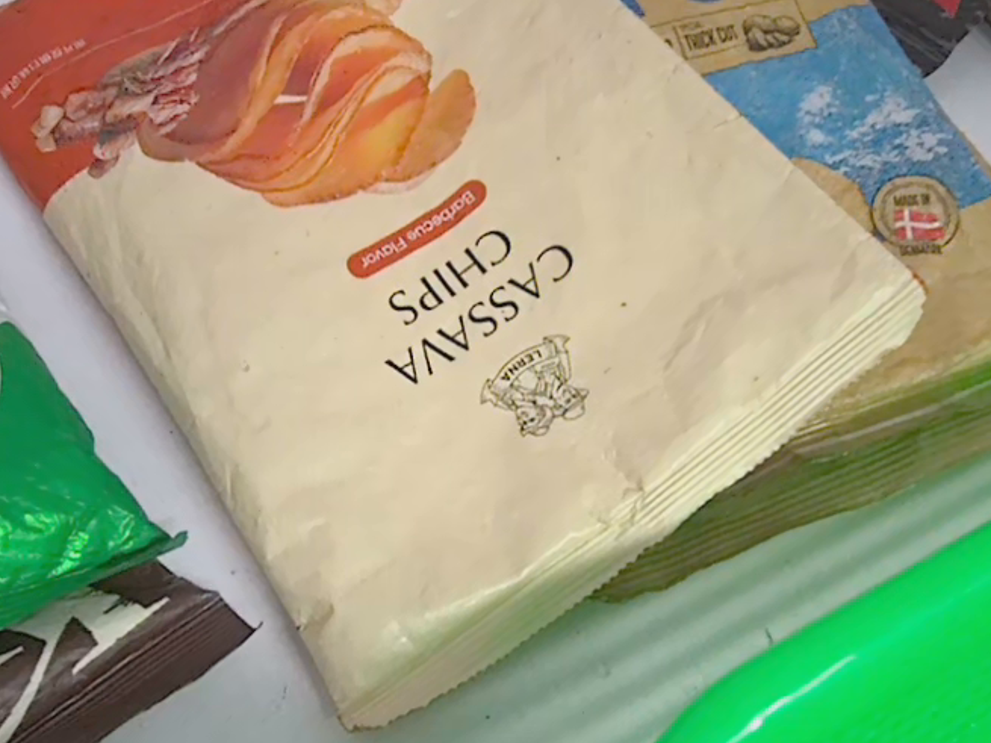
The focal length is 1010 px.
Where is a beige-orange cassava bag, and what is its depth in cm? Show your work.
Location: (471, 277)
Endpoints: (159, 384), (678, 57)
Span in pixels = √((678 − 159)² + (384 − 57)²) = 613 px
True span ≈ 19.2 cm
Depth = focal length × true span / span in pixels = 1010 × 19.2 / 613 = 31.6 cm
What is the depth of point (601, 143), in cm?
32.2
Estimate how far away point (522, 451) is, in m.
0.294
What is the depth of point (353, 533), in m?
0.288
